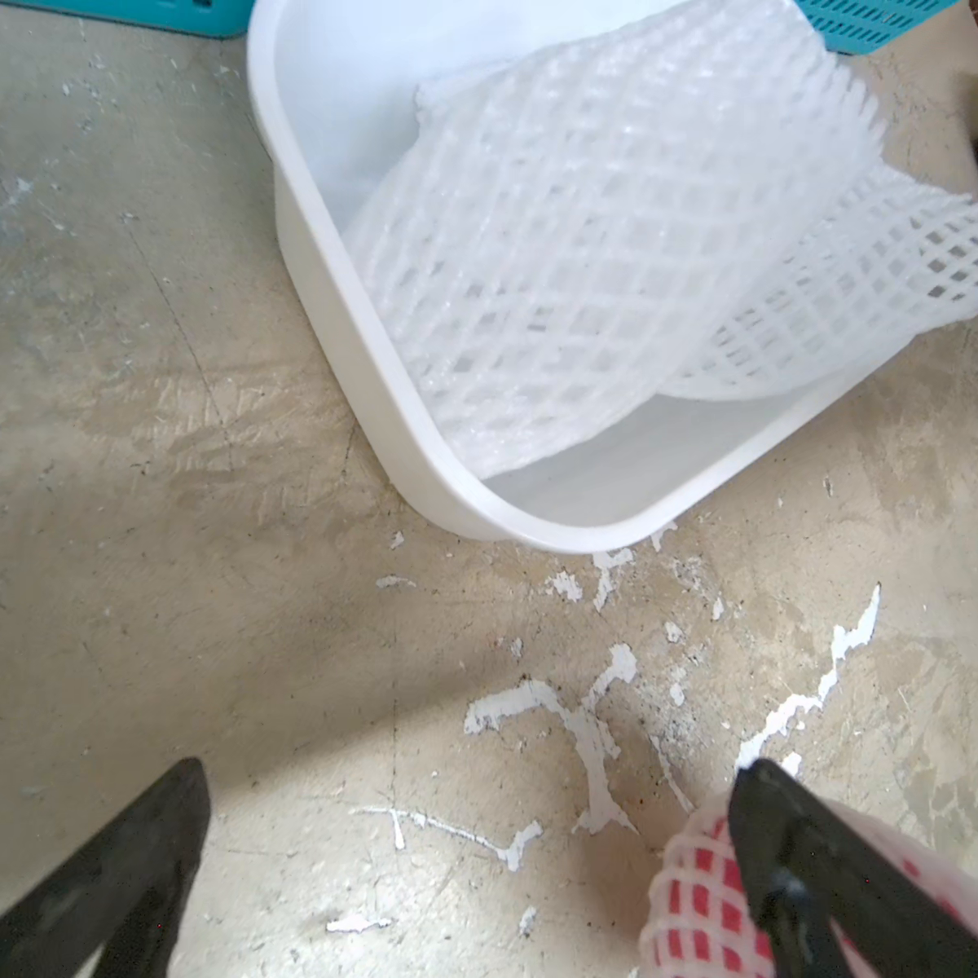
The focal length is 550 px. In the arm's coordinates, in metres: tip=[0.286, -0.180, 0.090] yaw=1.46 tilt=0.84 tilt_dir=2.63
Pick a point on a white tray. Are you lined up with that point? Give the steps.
White tray: pixel (341, 59)
Going straight down, the gripper lands at: (369, 736)
Gap right in the image: about -0.031 m
Gap up in the image: about 0.175 m
Image right, in the arm's axes = (cos(yaw), sin(yaw)) = (cos(1.46), sin(1.46)) = (0.111, 0.994)
Image up, in the arm's axes = (-sin(yaw), cos(yaw)) = (-0.994, 0.111)
Move = gap right * image right + gap up * image up = -0.031 * (0.111, 0.994) + 0.175 * (-0.994, 0.111) = (-0.177, -0.011) m
Target = tip + move = (0.286, -0.180) + (-0.177, -0.011) = (0.109, -0.191) m
Length of the move = sqrt((-0.177)^2 + (-0.011)^2) = 0.177 m
Lined up (within 0.02 m)? 0.177 >= 0.02, so no
